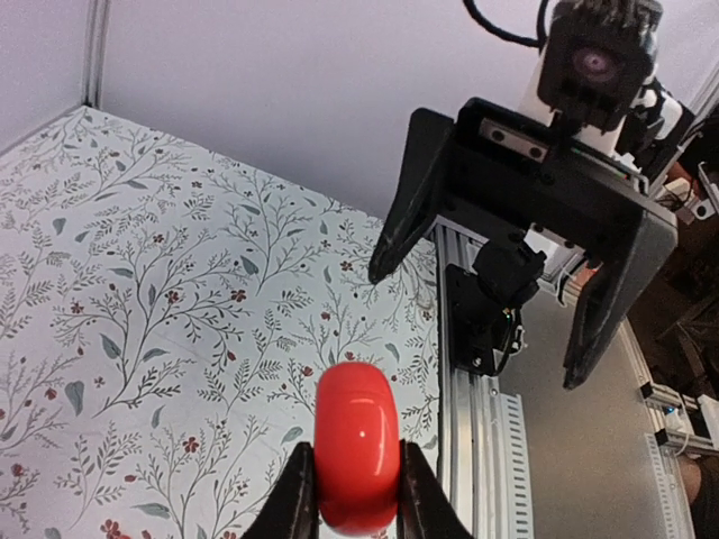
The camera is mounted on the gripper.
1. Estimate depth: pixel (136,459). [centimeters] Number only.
25.2
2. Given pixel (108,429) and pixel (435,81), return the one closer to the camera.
pixel (108,429)
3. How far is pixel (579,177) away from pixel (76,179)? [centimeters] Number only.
56.8
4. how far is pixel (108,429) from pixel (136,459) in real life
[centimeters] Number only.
3.6
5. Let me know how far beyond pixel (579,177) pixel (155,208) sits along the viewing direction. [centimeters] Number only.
30.9
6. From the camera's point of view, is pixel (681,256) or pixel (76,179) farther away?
pixel (681,256)
